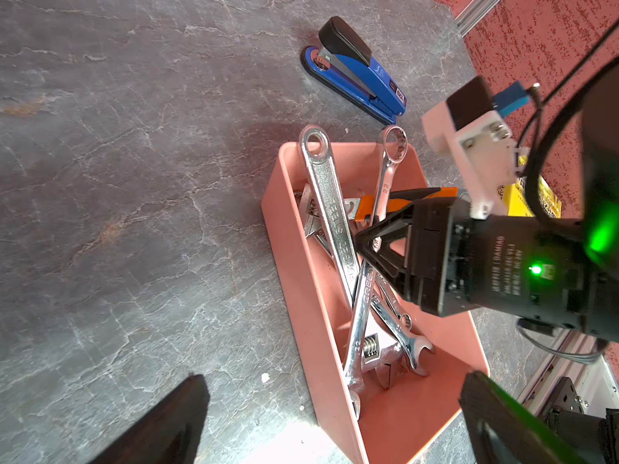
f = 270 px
(1) Please say whether the salmon-pink storage box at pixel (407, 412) lies to the right of the robot's hand. Reply YES or NO.
Solution: YES
(2) Work out how far the blue stapler is from the camera's viewpoint. In cm, please. A rough figure will do. Write numbers in words.
Solution: Thirty-four centimetres
(3) How far should the end effector advance along its axis to be level with the salmon-pink storage box, in cm? A rough figure will do. Write numbers in words.
Solution: Eight centimetres
